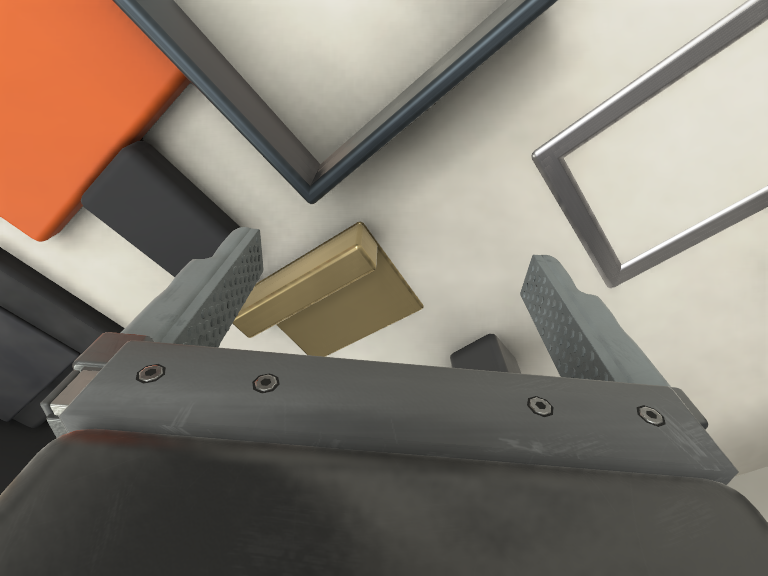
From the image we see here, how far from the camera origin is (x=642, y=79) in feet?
0.631

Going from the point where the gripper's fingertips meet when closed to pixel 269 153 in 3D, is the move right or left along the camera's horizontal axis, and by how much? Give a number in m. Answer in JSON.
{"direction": "left", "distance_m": 0.057}

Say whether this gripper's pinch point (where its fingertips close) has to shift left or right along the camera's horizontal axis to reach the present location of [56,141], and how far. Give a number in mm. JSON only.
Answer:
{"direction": "left", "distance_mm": 171}

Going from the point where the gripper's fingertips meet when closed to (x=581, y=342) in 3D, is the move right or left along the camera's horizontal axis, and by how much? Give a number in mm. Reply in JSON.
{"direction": "right", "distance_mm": 54}

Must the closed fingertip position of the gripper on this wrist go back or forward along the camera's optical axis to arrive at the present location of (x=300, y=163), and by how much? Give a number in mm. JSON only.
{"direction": "forward", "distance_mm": 31}

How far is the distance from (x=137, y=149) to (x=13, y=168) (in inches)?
2.82

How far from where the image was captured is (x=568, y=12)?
0.178 meters

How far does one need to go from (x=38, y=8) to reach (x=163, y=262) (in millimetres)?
123

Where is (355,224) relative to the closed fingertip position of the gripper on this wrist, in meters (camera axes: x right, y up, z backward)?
(-0.022, 0.028, -0.075)

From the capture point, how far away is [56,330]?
0.890 ft

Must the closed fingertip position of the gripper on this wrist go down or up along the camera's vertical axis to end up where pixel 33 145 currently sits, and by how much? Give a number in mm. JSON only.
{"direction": "up", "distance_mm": 62}

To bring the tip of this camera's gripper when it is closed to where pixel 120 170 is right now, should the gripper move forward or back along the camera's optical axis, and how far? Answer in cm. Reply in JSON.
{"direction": "forward", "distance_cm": 3.4}

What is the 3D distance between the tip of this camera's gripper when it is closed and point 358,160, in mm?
53

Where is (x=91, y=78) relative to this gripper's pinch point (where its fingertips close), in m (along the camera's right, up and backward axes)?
(-0.141, 0.087, -0.018)

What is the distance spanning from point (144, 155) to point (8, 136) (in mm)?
68

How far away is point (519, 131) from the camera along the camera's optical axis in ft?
0.682

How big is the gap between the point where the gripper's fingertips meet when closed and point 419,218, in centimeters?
8.1

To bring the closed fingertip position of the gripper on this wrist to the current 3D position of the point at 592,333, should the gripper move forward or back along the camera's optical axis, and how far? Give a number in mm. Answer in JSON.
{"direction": "back", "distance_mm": 48}

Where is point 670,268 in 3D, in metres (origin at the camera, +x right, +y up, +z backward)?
(0.188, 0.013, -0.255)

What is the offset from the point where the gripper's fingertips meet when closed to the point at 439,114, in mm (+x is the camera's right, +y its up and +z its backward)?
(24, 80, -40)
